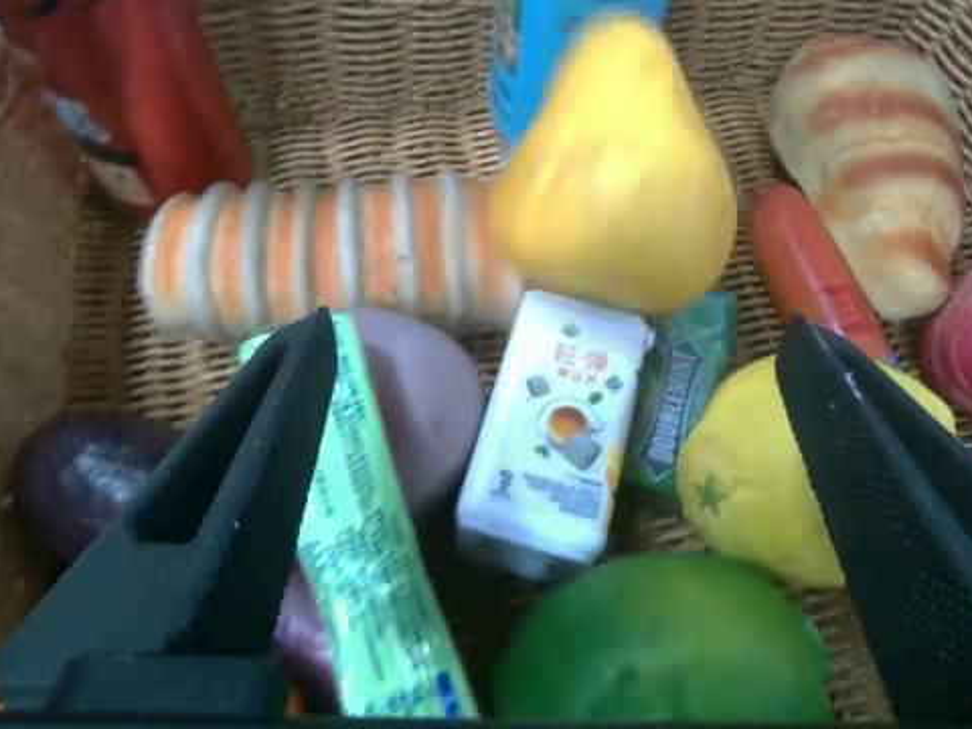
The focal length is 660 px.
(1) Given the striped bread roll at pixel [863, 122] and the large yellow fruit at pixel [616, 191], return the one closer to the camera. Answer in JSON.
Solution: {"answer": "large yellow fruit"}
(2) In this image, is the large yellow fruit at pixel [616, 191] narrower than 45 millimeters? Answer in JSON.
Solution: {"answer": false}
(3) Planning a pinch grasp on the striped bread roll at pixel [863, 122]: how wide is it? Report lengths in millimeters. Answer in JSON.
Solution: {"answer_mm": 60}
